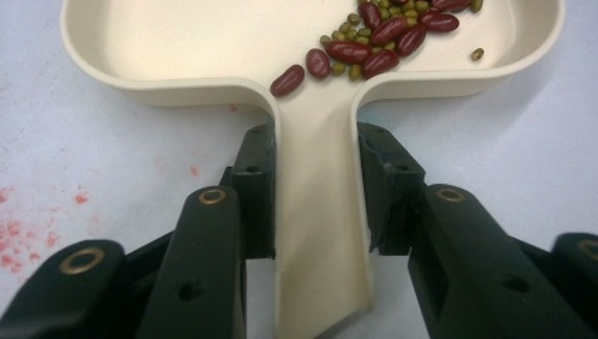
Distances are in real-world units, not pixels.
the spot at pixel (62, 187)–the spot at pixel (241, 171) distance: 3.7 in
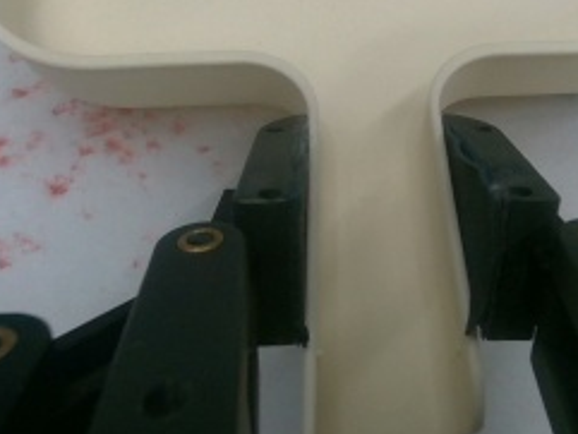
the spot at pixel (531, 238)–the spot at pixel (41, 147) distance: 4.8 in
